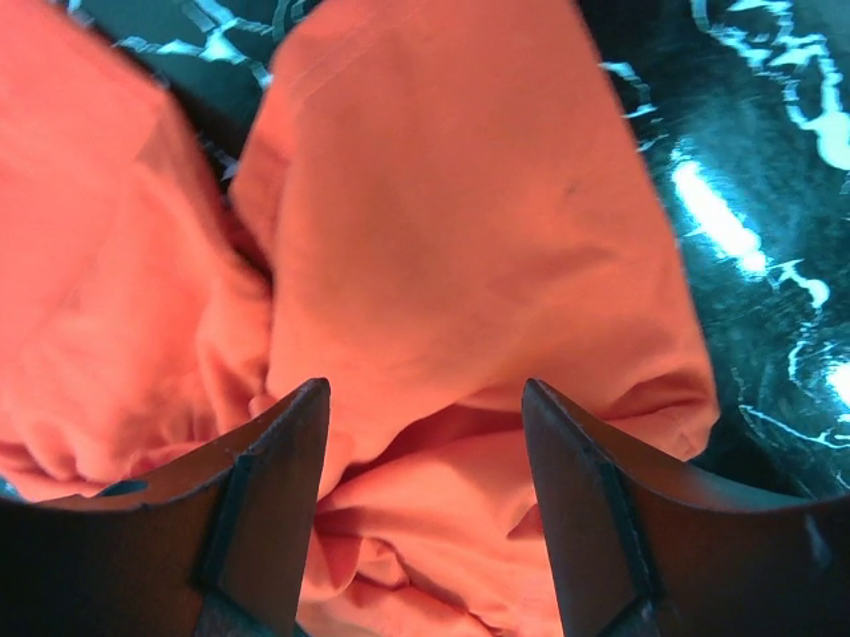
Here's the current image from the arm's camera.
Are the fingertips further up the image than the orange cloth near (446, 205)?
No.
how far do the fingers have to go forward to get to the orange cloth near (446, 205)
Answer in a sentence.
Along where the gripper points, the separation between its tips and the orange cloth near (446, 205) is 5.1 centimeters.
